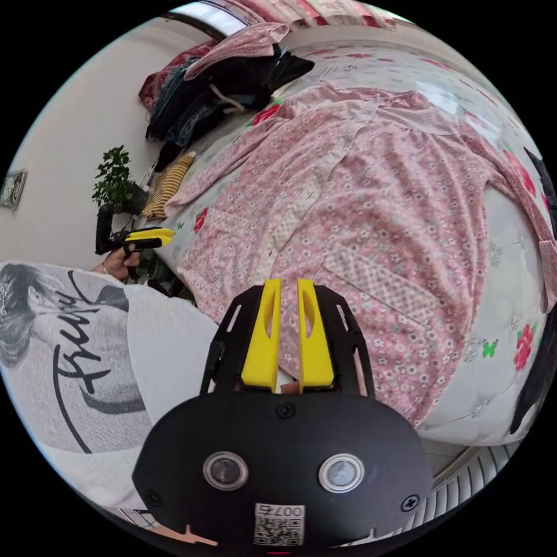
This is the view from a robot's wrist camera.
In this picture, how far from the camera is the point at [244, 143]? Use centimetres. 36.1 cm
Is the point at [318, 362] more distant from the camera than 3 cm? yes
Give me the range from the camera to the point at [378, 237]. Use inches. 7.2 in
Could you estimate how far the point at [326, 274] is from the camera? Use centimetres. 21.3 cm
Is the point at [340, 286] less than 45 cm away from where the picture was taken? yes
